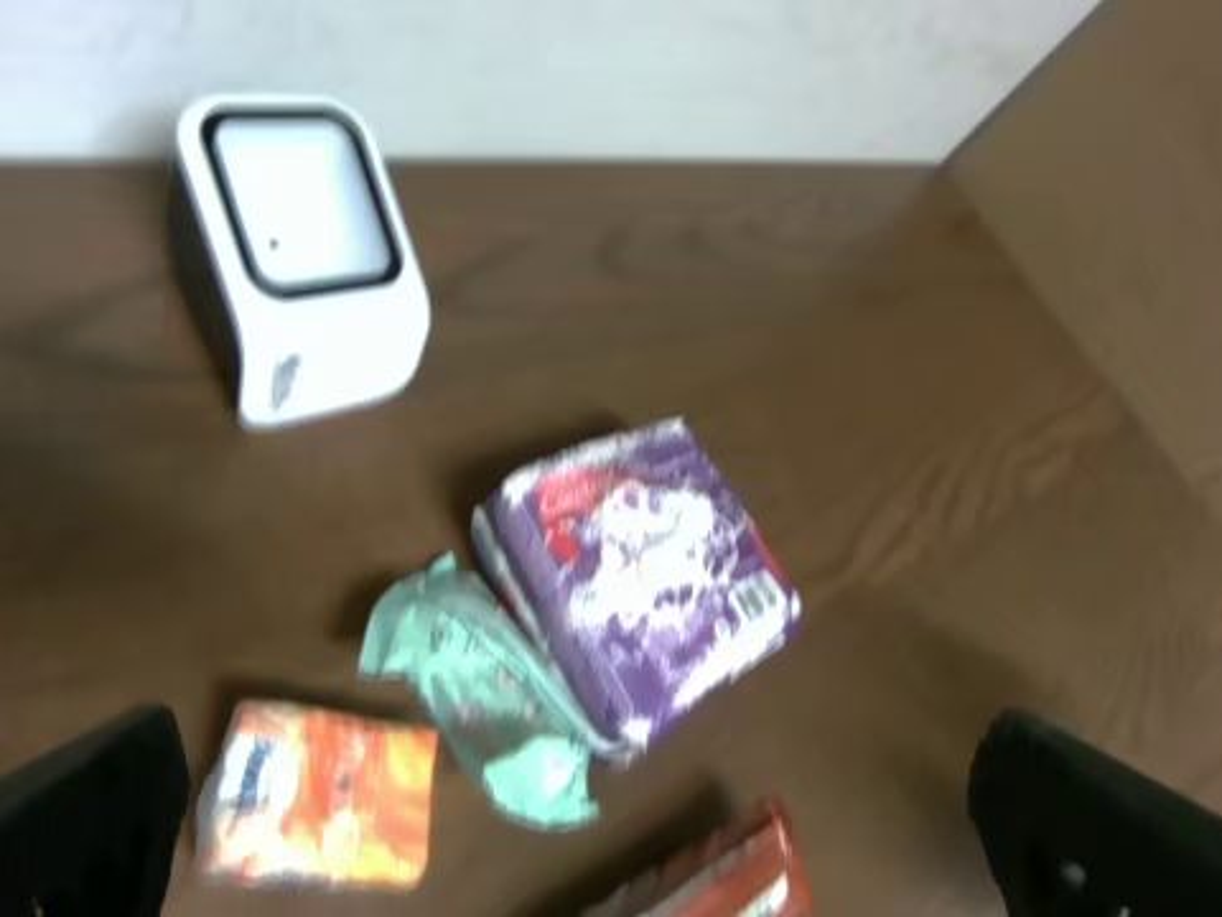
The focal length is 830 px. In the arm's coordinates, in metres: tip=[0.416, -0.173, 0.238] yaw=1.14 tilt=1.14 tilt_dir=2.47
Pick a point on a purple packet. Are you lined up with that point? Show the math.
Purple packet: pixel (640, 574)
Where the gripper would land if it went straight down: below the picture
Offset right in the picture ≈ 0.123 m
Offset up in the picture ≈ 0.135 m
Picture right, in the arm's axes = (cos(yaw), sin(yaw)) = (cos(1.14), sin(1.14)) = (0.418, 0.909)
Picture up, in the arm's axes = (-sin(yaw), cos(yaw)) = (-0.909, 0.418)
Move = offset right × picture right + offset up × picture up = 0.123 × (0.418, 0.909) + 0.135 × (-0.909, 0.418) = (-0.071, 0.168) m
Target = tip + move = (0.416, -0.173) + (-0.071, 0.168) = (0.345, -0.005) m
Length of the move = √((-0.071)² + 0.168²) = 0.182 m
Lined up (within 0.02 m)? 0.182 ≥ 0.02, so no
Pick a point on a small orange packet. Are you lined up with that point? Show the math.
Small orange packet: pixel (319, 796)
Where the gripper would land if it went straight down: below the picture
Offset right in the picture ≈ 0.014 m
Offset up in the picture ≈ 0.041 m
Picture right, in the arm's axes = (cos(yaw), sin(yaw)) = (cos(1.14), sin(1.14)) = (0.418, 0.909)
Picture up, in the arm's axes = (-sin(yaw), cos(yaw)) = (-0.909, 0.418)
Move = offset right × picture right + offset up × picture up = 0.014 × (0.418, 0.909) + 0.041 × (-0.909, 0.418) = (-0.031, 0.030) m
Target = tip + move = (0.416, -0.173) + (-0.031, 0.030) = (0.385, -0.143) m
Length of the move = √((-0.031)² + 0.030²) = 0.043 m
Lined up (within 0.02 m)? 0.043 ≥ 0.02, so no
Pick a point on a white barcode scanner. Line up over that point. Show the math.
White barcode scanner: pixel (296, 250)
Where the gripper would land if it went straight down: below the picture
Offset right in the picture ≈ -0.042 m
Offset up in the picture ≈ 0.243 m
Picture right, in the arm's axes = (cos(yaw), sin(yaw)) = (cos(1.14), sin(1.14)) = (0.418, 0.909)
Picture up, in the arm's axes = (-sin(yaw), cos(yaw)) = (-0.909, 0.418)
Move = offset right × picture right + offset up × picture up = -0.042 × (0.418, 0.909) + 0.243 × (-0.909, 0.418) = (-0.238, 0.063) m
Target = tip + move = (0.416, -0.173) + (-0.238, 0.063) = (0.178, -0.110) m
Length of the move = √((-0.238)² + 0.063²) = 0.246 m
Lined up to begin with (within 0.02 m)? 0.246 ≥ 0.02, so no
